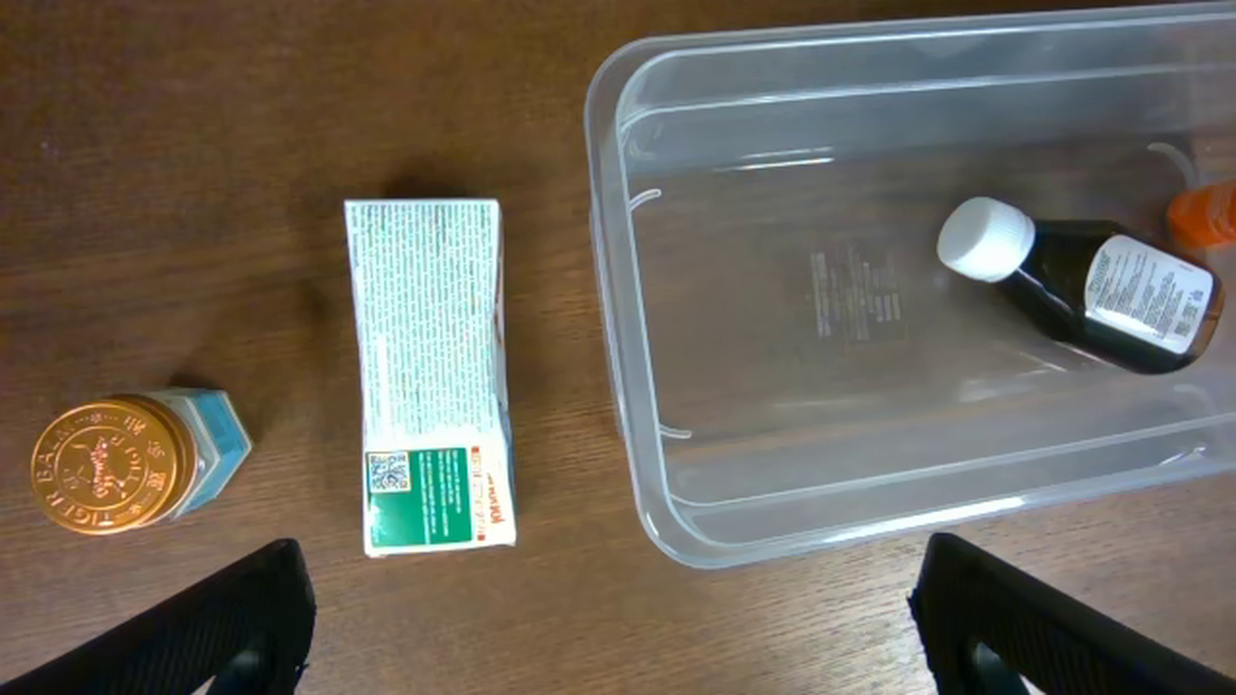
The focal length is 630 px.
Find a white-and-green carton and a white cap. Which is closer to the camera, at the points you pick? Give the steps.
White-and-green carton: pixel (429, 377), depth ~ 20.9 cm
White cap: pixel (987, 240), depth ~ 24.3 cm
Compare the depths: 20.9 < 24.3
Closer: white-and-green carton
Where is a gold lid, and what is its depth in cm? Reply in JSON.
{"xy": [107, 460], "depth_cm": 17.5}
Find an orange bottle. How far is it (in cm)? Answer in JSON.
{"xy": [1206, 209], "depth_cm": 27.6}
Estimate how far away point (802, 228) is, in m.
0.264
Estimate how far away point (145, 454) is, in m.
0.177
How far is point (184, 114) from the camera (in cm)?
22.6
